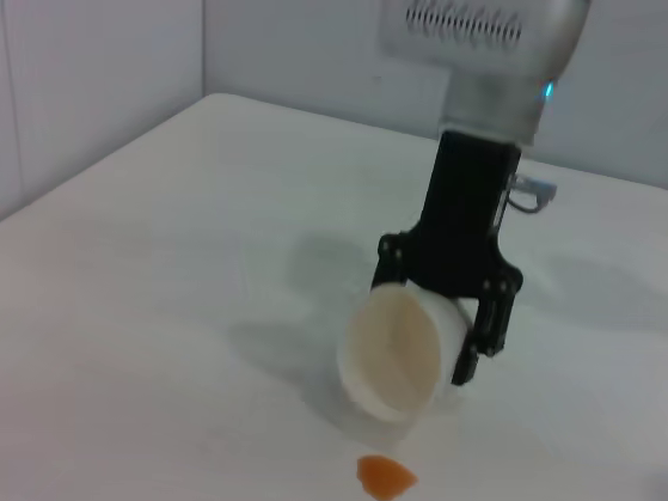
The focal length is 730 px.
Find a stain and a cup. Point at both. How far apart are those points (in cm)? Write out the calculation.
Stain: at (384, 477), depth: about 40.7 cm
Cup: at (393, 352), depth: about 43.5 cm
Offset across the image: about 6.8 cm
Depth offset = 43.5 - 40.7 = 2.8 cm
Total distance = sqrt(offset across the image^2 + depth offset^2) = sqrt(6.8^2 + 2.8^2) = 7.4 cm
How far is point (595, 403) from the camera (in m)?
0.498
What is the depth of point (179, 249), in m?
0.585
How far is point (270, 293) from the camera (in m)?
0.550
